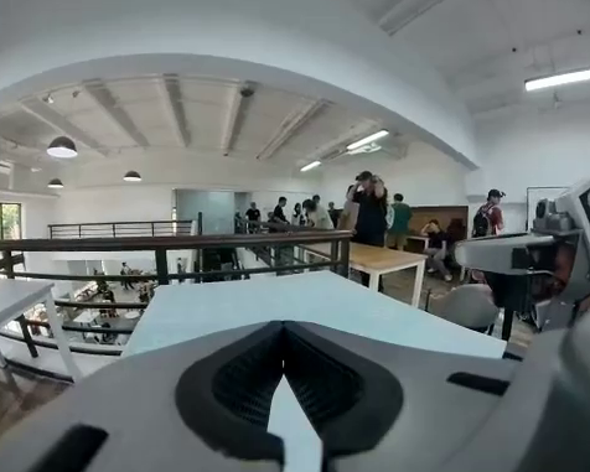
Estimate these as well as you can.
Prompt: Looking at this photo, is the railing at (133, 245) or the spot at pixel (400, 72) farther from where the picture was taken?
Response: The spot at pixel (400, 72)

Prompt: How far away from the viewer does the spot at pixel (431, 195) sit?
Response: 3.85 meters

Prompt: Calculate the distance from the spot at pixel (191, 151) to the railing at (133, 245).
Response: 5.96 meters

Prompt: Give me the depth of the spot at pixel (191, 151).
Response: 5.39 meters

